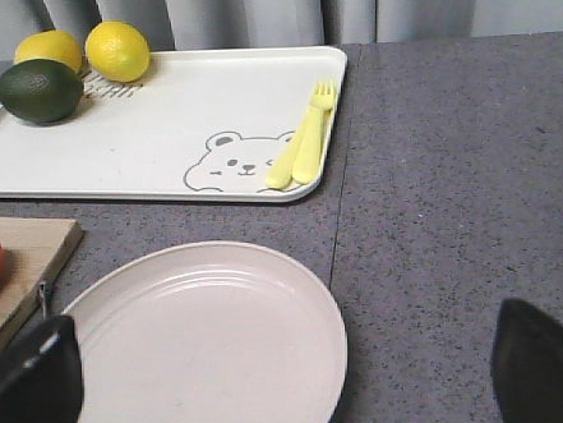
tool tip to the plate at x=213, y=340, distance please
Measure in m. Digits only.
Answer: 0.314
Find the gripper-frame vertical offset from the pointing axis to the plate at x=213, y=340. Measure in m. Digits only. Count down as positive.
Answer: 0.174
